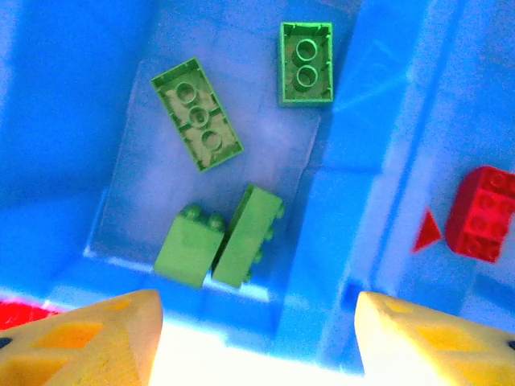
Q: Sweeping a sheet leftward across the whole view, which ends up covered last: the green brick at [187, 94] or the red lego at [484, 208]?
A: the green brick
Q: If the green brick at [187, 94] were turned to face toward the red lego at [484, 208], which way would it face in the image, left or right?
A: right
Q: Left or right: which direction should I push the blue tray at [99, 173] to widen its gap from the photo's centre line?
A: left
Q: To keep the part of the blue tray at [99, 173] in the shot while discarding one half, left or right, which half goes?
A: right
